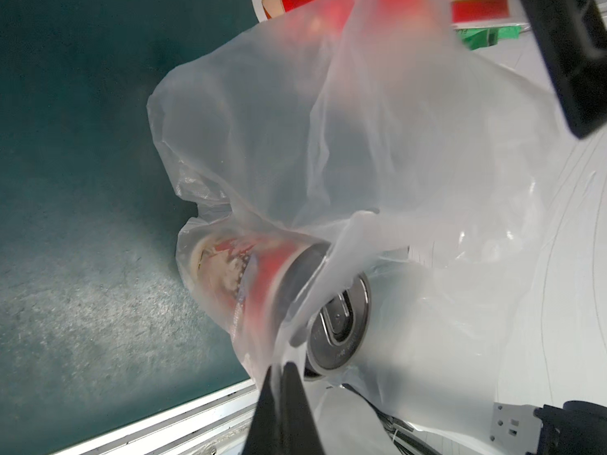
Distance from the point at (8,423) to the point at (322,452) (millimeters)? Return JSON.
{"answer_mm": 279}
Distance from the point at (94,102) to the point at (154,44) (millimeters)? Return JSON.
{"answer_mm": 71}
Distance from the point at (194,338) to the point at (579,197) (millimeters)? Return JSON.
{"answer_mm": 746}
i need the depth for the point at (94,102)
I need it in millimeters. Return JSON.
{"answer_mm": 203}
